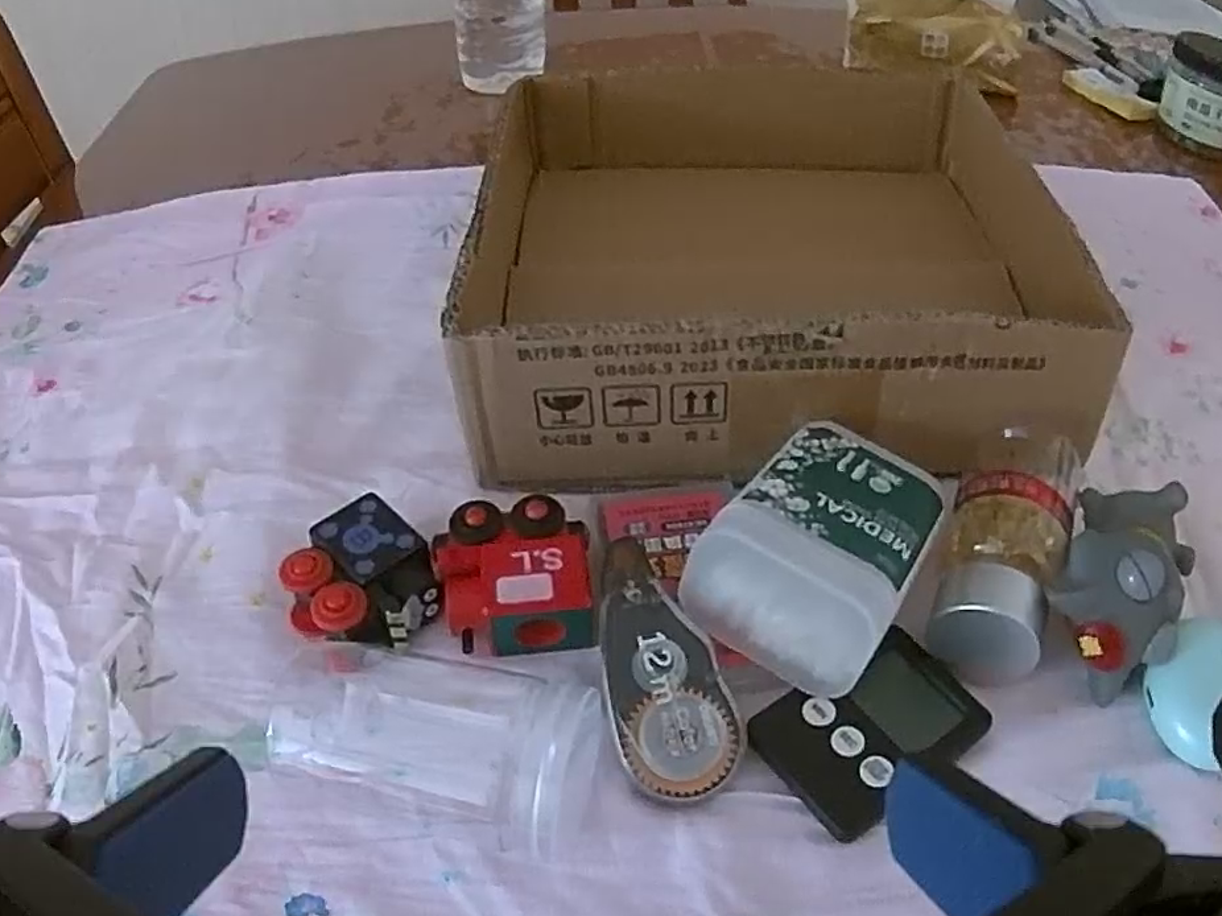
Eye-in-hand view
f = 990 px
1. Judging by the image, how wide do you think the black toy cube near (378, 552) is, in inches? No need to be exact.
Roughly 1 in
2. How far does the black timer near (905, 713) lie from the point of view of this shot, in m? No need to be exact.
Roughly 0.30 m
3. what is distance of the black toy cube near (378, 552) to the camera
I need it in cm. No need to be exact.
Roughly 33 cm
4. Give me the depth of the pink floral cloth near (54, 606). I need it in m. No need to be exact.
Roughly 0.35 m
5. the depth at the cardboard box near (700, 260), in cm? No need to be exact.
Roughly 46 cm
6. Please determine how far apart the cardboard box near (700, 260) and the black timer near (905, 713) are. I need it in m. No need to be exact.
Roughly 0.25 m
